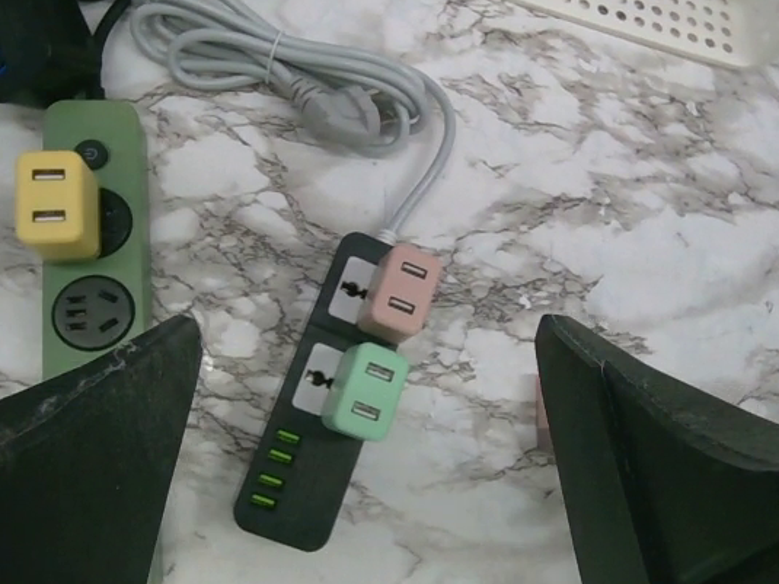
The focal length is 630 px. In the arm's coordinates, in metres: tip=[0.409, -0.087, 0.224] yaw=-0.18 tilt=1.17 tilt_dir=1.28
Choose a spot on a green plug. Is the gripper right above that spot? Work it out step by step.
Green plug: pixel (367, 382)
Going straight down, the gripper lands at: (293, 387)
Gap right in the picture ≈ 0.028 m
Gap up in the picture ≈ -0.001 m
Picture right, in the arm's axes = (cos(yaw), sin(yaw)) = (cos(-0.18), sin(-0.18)) = (0.984, -0.179)
Picture up, in the arm's axes = (-sin(yaw), cos(yaw)) = (0.179, 0.984)
Move = gap right × picture right + gap up × picture up = 0.028 × (0.984, -0.179) + (-0.001) × (0.179, 0.984) = (0.027, -0.006) m
Goal = tip + move = (0.409, -0.087) + (0.027, -0.006) = (0.436, -0.093) m
Distance to move = √(0.027² + (-0.006)²) = 0.028 m
Lined up (within 0.02 m)? 0.028 ≥ 0.02, so no
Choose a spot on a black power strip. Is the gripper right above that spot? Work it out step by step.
Black power strip: pixel (286, 508)
Going straight down, the gripper lands at: (293, 387)
Gap right in the picture ≈ -0.001 m
Gap up in the picture ≈ -0.057 m
Picture right, in the arm's axes = (cos(yaw), sin(yaw)) = (cos(-0.18), sin(-0.18)) = (0.984, -0.179)
Picture up, in the arm's axes = (-sin(yaw), cos(yaw)) = (0.179, 0.984)
Move = gap right × picture right + gap up × picture up = -0.001 × (0.984, -0.179) + (-0.057) × (0.179, 0.984) = (-0.011, -0.056) m
Goal = tip + move = (0.409, -0.087) + (-0.011, -0.056) = (0.398, -0.143) m
Distance to move = √((-0.011)² + (-0.056)²) = 0.057 m
Lined up (within 0.02 m)? 0.057 ≥ 0.02, so no
